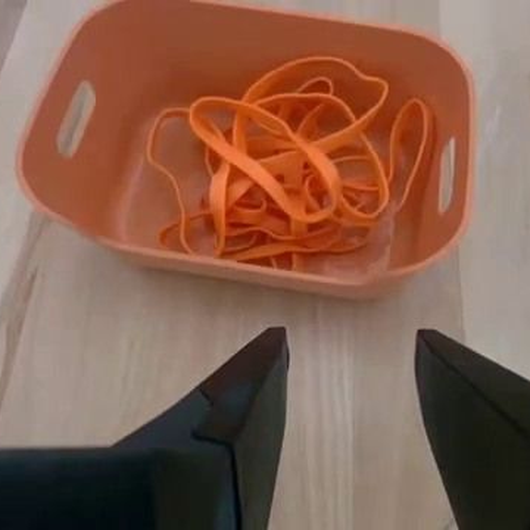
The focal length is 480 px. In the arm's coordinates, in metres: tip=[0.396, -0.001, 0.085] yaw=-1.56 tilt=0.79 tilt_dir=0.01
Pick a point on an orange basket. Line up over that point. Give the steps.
Orange basket: pixel (158, 53)
Where the gripper would land: (335, 408)
Offset right in the picture ≈ -0.077 m
Offset up in the picture ≈ 0.142 m
Picture right, in the arm's axes = (cos(yaw), sin(yaw)) = (cos(-1.56), sin(-1.56)) = (0.011, -1.000)
Picture up, in the arm's axes = (-sin(yaw), cos(yaw)) = (1.000, 0.011)
Move = offset right × picture right + offset up × picture up = -0.077 × (0.011, -1.000) + 0.142 × (1.000, 0.011) = (0.141, 0.079) m
Goal = tip + move = (0.396, -0.001) + (0.141, 0.079) = (0.537, 0.078) m
Distance to move = √(0.141² + 0.079²) = 0.162 m
Lined up before moving (within 0.02 m)? 0.162 ≥ 0.02, so no
